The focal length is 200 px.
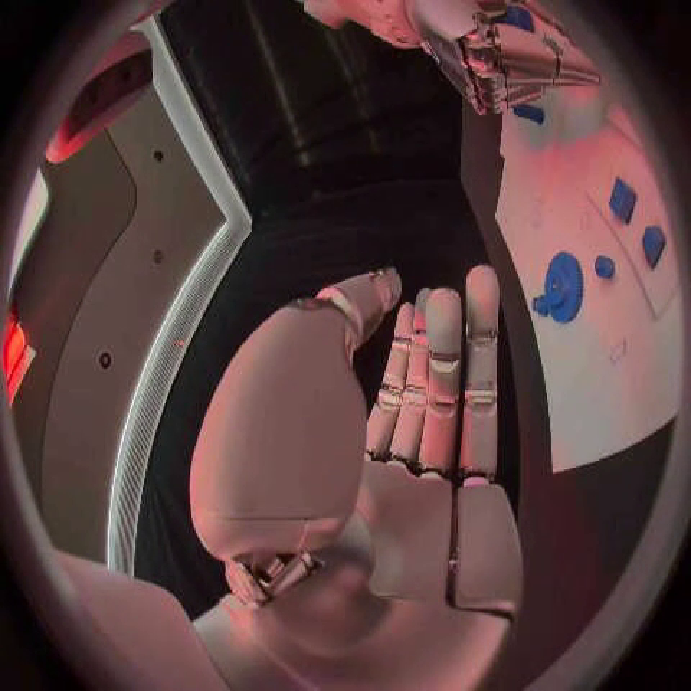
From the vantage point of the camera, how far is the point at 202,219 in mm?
1039

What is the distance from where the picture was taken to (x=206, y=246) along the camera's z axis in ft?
3.608

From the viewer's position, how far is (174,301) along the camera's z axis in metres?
0.979

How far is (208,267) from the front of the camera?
1.091 m

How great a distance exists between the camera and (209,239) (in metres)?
1.107

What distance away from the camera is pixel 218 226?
1.141 m

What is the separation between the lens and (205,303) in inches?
42.75

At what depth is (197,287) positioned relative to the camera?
104.9cm
